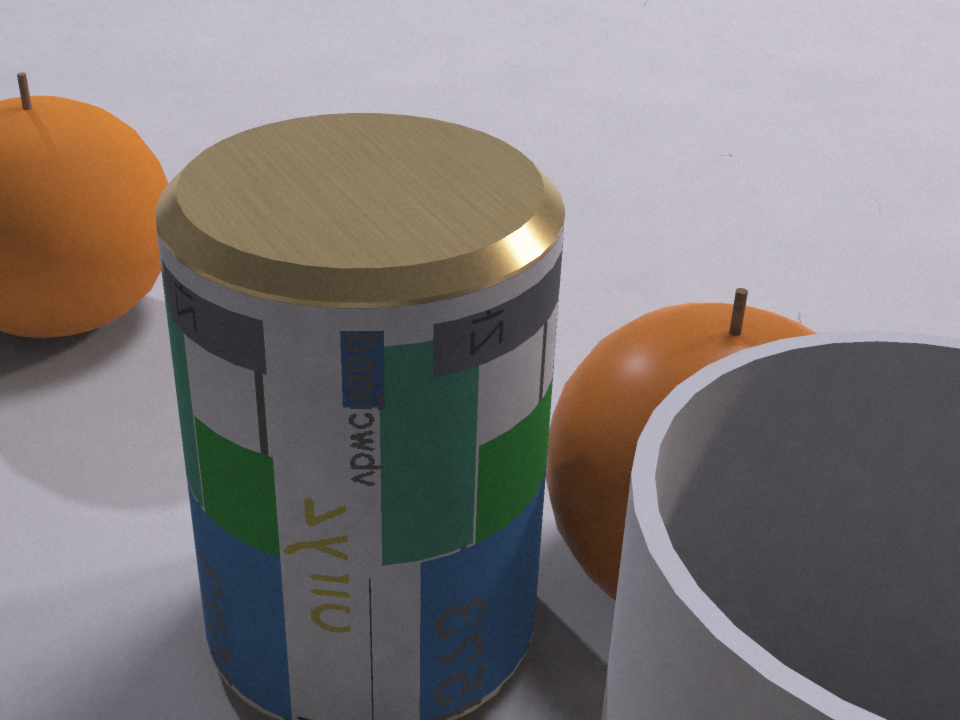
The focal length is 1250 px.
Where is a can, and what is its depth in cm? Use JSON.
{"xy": [364, 408], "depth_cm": 20.9}
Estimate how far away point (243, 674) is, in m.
0.255
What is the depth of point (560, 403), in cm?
27.7
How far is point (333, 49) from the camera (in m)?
0.614
